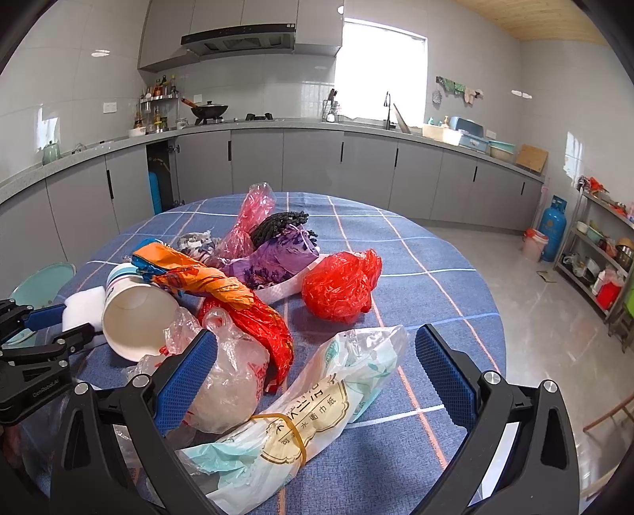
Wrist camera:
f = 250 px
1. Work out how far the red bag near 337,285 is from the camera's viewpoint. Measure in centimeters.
roughly 19.4 cm
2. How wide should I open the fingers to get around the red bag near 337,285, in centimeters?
roughly 6.3 cm
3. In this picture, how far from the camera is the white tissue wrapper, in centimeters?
roughly 9.9 cm
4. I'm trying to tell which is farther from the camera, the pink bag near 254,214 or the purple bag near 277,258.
the pink bag
